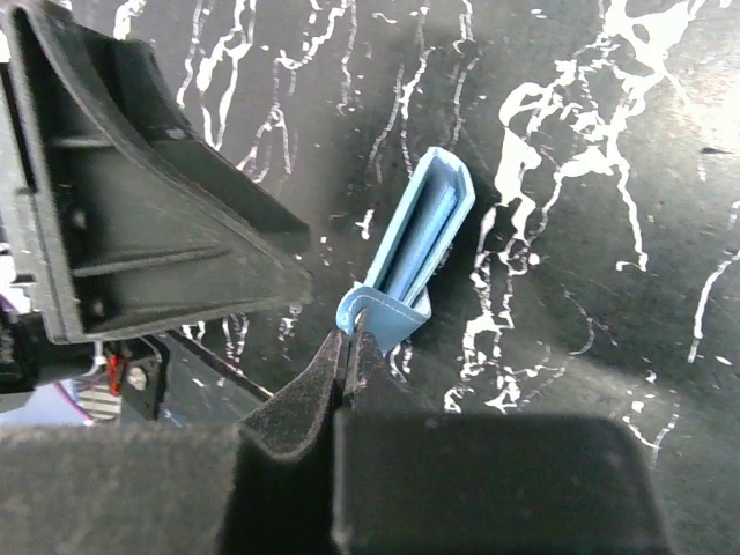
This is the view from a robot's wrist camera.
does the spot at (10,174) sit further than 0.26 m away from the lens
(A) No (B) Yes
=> A
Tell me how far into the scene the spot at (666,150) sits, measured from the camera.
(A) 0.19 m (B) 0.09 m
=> A
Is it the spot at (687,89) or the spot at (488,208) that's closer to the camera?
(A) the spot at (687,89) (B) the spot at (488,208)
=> A
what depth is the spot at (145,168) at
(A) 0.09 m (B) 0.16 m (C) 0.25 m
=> B
